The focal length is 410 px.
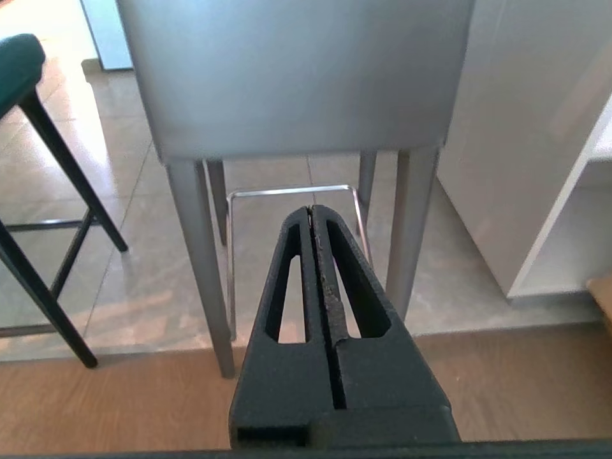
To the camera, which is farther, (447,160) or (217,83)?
(447,160)

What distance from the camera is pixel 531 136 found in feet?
2.577

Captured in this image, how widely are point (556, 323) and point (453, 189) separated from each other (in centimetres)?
40.3

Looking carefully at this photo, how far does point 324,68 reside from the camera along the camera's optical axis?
0.466 meters

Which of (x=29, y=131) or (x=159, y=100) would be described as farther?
(x=29, y=131)

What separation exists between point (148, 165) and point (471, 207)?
3.605 ft

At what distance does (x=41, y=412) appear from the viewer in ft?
2.649

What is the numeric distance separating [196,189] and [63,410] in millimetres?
606

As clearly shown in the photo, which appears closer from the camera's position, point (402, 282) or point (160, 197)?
point (402, 282)

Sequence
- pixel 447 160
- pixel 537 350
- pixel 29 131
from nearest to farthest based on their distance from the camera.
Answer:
pixel 537 350 < pixel 447 160 < pixel 29 131

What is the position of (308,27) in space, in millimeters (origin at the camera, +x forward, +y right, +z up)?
(435, 2, 214)

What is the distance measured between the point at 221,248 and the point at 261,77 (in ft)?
2.507

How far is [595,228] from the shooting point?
102.4cm

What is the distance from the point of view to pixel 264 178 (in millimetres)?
1420

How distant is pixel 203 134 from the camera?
509mm

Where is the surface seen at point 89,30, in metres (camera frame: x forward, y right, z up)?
(1.993, -1.095, 1.009)

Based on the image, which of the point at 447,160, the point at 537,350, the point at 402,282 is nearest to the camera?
the point at 402,282

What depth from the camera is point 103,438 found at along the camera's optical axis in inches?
30.51

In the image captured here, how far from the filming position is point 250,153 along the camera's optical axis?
533 millimetres

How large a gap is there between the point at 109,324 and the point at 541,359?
0.989 meters

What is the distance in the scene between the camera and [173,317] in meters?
0.986

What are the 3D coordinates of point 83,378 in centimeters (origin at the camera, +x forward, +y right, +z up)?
(86.5, -48.9, -32.8)

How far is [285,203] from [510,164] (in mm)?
661
